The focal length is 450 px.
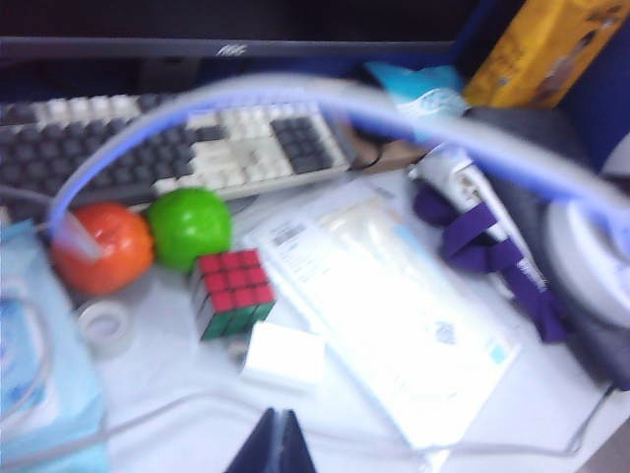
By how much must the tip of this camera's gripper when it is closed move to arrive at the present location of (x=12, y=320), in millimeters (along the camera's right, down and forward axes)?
(-212, 21, 223)

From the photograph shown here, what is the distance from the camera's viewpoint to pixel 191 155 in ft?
1.557

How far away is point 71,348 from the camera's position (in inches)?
12.85

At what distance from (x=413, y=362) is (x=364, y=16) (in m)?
0.351

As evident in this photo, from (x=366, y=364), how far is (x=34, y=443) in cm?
28.2

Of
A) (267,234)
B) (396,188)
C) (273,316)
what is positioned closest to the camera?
(273,316)

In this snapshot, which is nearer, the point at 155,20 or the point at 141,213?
the point at 155,20

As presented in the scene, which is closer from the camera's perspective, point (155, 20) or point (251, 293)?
point (155, 20)

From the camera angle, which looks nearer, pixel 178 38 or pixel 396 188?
pixel 178 38

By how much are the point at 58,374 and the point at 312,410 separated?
0.687 feet

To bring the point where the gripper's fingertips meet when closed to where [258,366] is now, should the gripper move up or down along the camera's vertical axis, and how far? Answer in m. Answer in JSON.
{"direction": "down", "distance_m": 0.073}

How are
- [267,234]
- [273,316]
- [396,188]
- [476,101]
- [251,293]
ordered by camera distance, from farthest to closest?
[476,101] → [396,188] → [267,234] → [273,316] → [251,293]

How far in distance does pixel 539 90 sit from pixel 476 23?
0.517 ft

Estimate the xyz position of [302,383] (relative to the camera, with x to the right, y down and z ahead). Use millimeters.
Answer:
(-19, 132, 405)

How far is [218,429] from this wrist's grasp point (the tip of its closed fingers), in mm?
312

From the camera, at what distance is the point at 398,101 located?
26.05 inches

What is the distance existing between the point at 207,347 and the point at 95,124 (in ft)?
0.798

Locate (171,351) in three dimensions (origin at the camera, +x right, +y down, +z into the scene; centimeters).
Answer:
(-13.3, 10.0, 39.4)

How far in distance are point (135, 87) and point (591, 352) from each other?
24.25 inches

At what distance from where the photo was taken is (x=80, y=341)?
0.333 metres

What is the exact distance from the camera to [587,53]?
0.712 metres

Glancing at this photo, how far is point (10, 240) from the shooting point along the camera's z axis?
354mm

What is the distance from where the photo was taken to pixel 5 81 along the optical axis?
1.414 ft

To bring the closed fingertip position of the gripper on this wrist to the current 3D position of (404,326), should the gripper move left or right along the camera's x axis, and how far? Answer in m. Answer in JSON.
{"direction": "right", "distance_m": 0.098}

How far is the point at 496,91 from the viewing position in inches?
28.59

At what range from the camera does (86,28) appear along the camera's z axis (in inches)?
12.03

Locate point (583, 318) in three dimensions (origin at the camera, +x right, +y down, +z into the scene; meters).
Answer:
(0.318, 0.099, 0.550)
